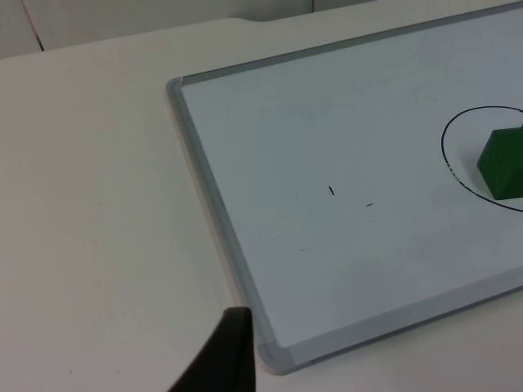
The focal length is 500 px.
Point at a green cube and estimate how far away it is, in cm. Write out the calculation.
Position in the image: (500, 165)
Edges: (500, 129), (500, 199)
Apparent span = 199 - 129 = 70 px
True span ≈ 6.7 cm
Depth = focal length · true span / apparent span = 500 · 6.7 / 70 = 47.9 cm
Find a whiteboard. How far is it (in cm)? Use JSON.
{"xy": [360, 237], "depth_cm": 46.1}
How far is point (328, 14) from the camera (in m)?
0.72
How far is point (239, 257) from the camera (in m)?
0.45
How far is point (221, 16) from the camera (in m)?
0.72
